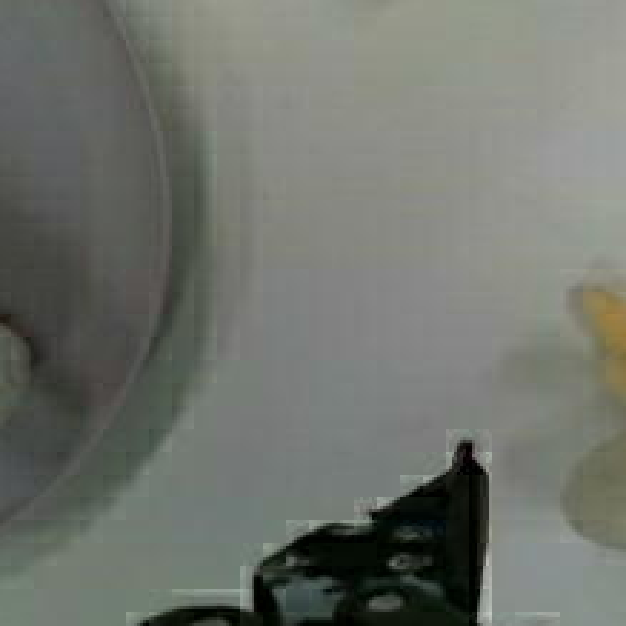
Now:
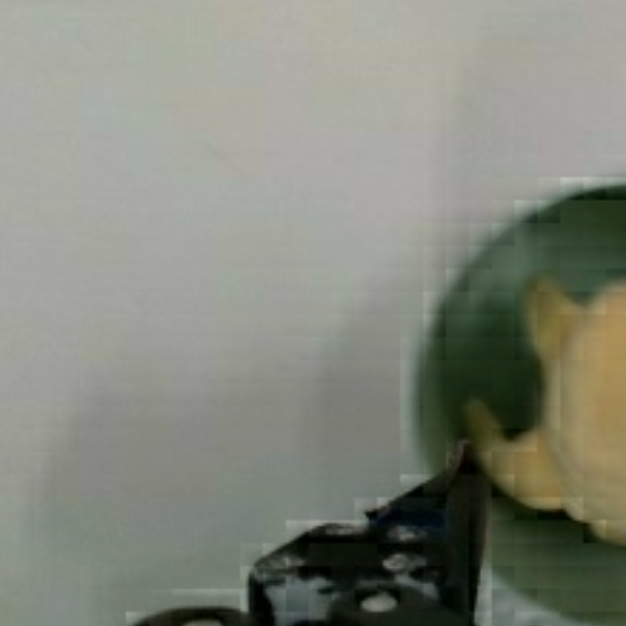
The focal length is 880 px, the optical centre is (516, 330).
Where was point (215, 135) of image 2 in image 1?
out of view
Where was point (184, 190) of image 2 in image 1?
out of view
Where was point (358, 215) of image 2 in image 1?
out of view
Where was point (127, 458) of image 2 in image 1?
out of view
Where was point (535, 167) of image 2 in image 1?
out of view
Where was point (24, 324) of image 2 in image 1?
out of view
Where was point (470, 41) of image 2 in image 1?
out of view
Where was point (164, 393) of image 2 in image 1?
out of view
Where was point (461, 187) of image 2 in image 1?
out of view
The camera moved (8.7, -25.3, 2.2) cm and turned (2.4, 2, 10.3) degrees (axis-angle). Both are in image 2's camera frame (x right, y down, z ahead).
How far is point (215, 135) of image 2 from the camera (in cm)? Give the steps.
Match in image 1: out of view, so can't triangulate
Depth ≈ 30.2 cm
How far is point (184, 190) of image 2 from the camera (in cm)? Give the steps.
Match in image 1: out of view, so can't triangulate
Depth ≈ 30.0 cm
